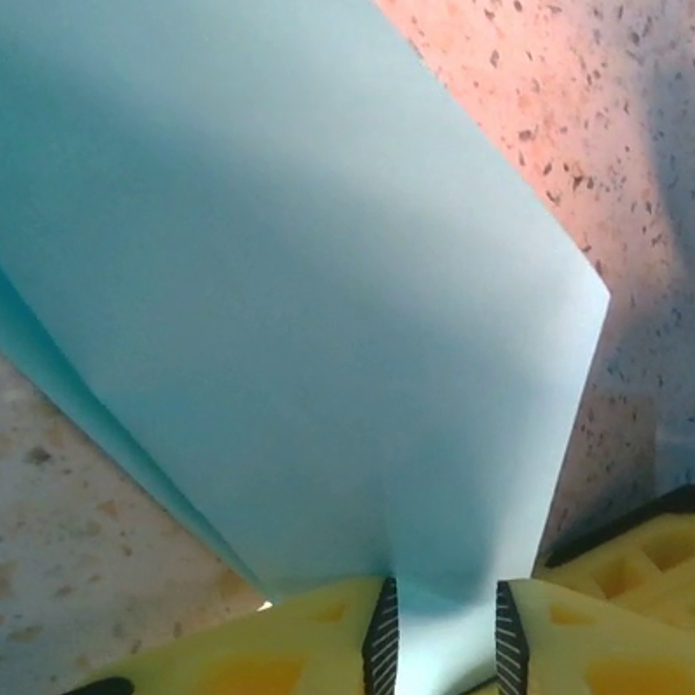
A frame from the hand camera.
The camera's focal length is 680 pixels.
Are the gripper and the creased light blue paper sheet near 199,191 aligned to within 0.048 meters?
no
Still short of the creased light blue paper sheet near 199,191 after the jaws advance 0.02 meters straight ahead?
no
